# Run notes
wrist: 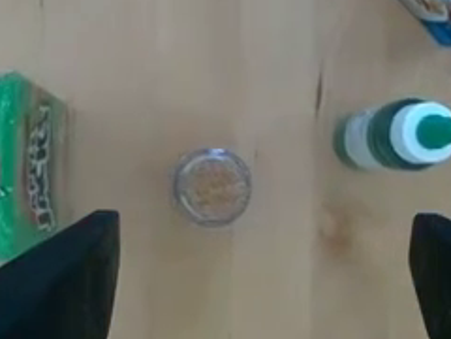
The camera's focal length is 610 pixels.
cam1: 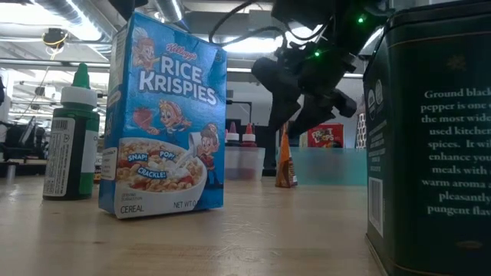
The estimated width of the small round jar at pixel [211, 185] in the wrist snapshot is 38 millimeters.
